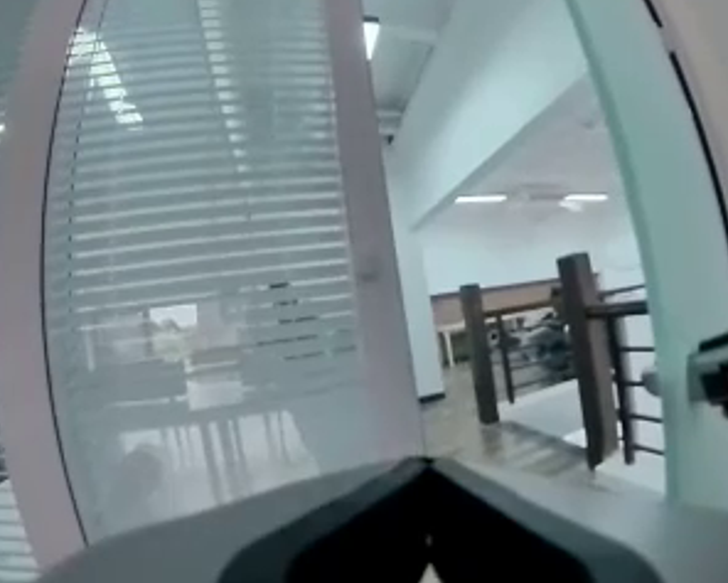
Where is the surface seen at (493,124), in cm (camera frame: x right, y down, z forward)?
(84.3, -112.0, 222.6)

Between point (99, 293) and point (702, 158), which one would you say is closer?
point (99, 293)

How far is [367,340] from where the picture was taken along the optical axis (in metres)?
0.43

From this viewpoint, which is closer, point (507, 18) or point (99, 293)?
point (99, 293)

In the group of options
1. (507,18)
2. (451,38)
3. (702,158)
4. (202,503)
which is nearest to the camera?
(202,503)

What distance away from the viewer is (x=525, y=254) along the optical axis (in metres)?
3.63

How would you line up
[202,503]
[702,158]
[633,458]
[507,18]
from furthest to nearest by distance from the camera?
[507,18]
[633,458]
[702,158]
[202,503]

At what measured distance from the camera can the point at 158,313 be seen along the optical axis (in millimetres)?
392

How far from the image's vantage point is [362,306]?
43.5 centimetres

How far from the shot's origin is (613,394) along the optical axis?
64.29 inches

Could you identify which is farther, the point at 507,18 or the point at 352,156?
the point at 507,18

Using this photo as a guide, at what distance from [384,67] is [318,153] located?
322.4 centimetres

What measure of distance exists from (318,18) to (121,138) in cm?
31.6

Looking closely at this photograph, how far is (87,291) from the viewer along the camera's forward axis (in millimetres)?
374

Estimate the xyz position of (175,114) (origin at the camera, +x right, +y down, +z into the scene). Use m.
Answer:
(-0.238, -0.216, 0.415)

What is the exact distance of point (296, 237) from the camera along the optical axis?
17.01 inches

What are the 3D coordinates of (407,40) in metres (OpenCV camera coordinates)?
(0.319, -2.120, 2.733)

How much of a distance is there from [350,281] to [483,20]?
2558mm

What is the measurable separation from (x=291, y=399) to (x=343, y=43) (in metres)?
0.48

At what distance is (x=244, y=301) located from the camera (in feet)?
1.36

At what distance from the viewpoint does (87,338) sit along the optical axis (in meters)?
0.37

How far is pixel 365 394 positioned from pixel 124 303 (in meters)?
0.29

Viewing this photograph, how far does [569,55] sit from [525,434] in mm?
2491
